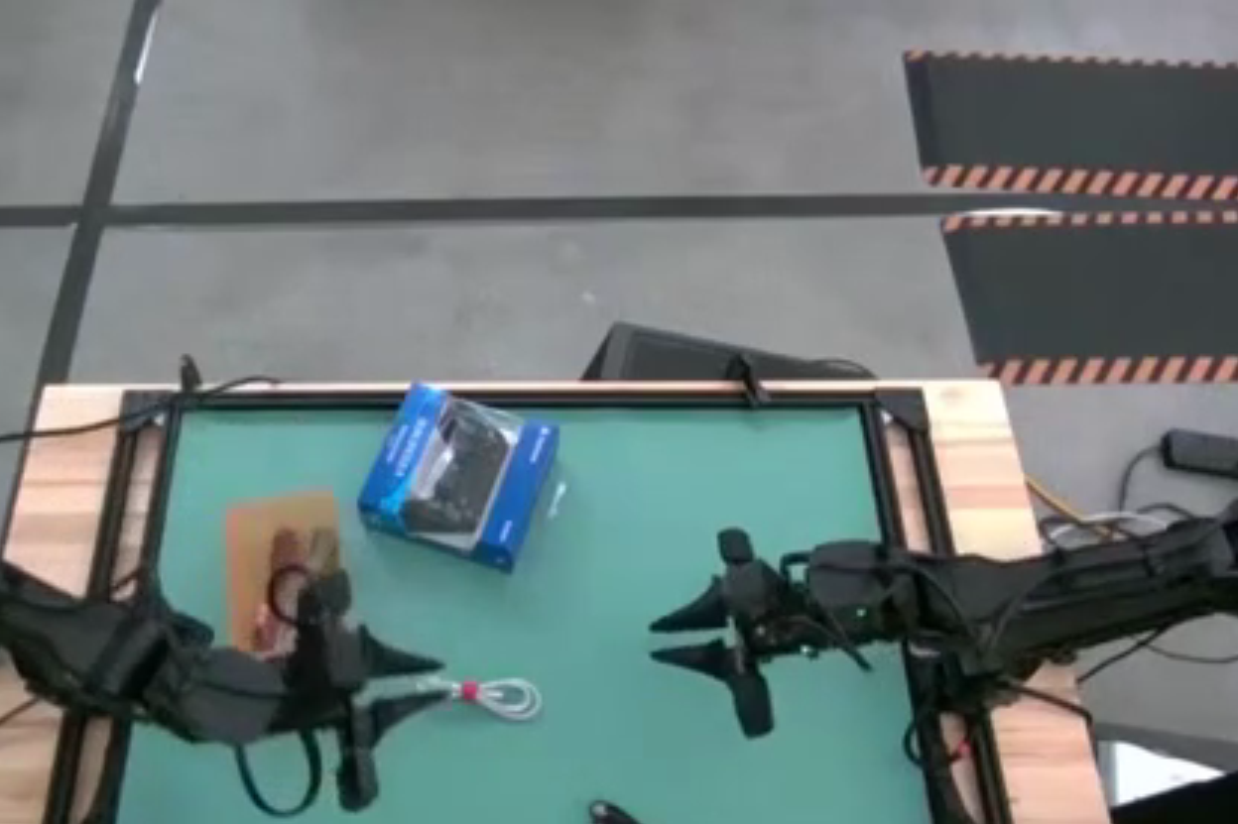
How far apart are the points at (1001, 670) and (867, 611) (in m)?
0.248
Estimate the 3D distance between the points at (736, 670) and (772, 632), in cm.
6.6
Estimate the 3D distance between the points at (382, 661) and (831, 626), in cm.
37.8
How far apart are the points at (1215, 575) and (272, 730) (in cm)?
71.5
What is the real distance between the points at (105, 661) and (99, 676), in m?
0.011
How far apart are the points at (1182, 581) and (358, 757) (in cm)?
64.1
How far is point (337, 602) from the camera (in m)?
0.747
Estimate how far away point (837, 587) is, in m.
0.735
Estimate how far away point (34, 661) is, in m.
0.875
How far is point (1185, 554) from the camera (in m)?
0.721
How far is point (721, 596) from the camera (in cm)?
84.5
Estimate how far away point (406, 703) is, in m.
0.745
